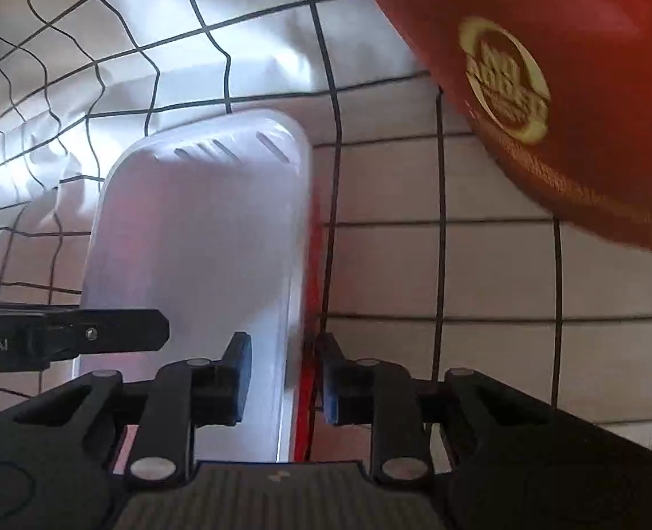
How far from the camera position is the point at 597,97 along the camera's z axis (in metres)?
0.08

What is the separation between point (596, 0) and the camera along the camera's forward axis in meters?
0.06

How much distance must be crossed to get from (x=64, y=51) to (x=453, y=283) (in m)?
0.25

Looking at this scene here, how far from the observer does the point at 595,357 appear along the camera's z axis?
138 mm

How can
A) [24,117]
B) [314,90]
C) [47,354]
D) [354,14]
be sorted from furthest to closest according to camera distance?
[24,117] > [314,90] > [354,14] > [47,354]

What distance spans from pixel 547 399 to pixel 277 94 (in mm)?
167

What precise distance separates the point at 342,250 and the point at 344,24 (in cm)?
9.4

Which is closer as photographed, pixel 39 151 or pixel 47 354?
pixel 47 354

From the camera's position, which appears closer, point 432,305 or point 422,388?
point 422,388

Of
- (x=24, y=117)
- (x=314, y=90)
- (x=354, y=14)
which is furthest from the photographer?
(x=24, y=117)

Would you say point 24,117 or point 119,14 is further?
point 24,117

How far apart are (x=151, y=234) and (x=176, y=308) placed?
0.04 m

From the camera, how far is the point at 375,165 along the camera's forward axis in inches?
7.33

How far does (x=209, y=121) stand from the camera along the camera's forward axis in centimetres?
17.5

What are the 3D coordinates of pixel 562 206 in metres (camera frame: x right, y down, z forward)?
(0.089, -0.021, 0.143)

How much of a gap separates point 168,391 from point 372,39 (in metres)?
0.15

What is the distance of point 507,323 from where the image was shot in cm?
15.3

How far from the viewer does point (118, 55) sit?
19.6cm

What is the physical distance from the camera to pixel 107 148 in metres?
0.22

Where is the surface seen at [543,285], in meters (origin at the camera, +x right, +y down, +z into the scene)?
(0.084, 0.008, 0.151)

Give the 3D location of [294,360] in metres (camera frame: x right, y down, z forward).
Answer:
(-0.009, 0.029, 0.129)

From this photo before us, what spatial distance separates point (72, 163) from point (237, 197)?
0.452 ft

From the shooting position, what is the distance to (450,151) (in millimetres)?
175
